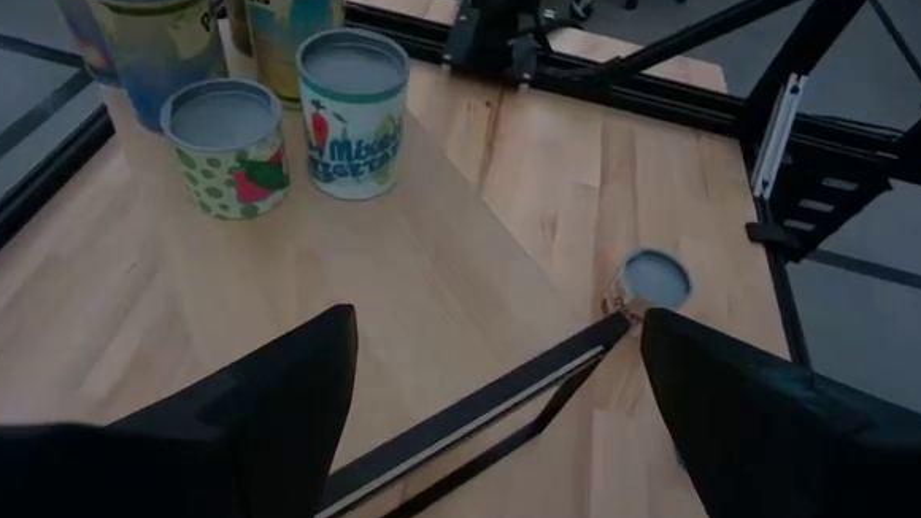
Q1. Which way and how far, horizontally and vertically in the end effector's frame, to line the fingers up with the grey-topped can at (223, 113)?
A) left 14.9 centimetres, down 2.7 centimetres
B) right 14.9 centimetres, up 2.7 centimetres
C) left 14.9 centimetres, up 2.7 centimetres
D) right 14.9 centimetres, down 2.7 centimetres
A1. C

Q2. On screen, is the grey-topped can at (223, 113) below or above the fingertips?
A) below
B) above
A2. B

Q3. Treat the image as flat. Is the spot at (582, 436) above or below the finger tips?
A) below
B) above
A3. A

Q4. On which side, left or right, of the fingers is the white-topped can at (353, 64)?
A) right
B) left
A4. B

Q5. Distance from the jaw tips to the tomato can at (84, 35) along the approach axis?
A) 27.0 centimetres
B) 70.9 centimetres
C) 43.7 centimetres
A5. A

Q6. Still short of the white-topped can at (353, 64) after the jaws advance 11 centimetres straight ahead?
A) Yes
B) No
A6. A

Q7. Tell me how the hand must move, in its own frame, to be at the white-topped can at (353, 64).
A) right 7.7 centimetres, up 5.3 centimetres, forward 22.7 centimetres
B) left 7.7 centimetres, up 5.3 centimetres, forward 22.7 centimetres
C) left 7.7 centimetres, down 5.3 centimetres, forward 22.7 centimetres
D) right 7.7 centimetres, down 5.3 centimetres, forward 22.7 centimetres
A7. B

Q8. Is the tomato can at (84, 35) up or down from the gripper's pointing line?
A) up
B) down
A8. A

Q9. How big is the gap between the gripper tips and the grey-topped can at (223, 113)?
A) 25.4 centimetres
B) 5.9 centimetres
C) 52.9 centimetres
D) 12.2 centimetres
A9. A

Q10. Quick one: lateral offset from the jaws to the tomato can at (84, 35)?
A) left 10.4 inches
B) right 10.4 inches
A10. A

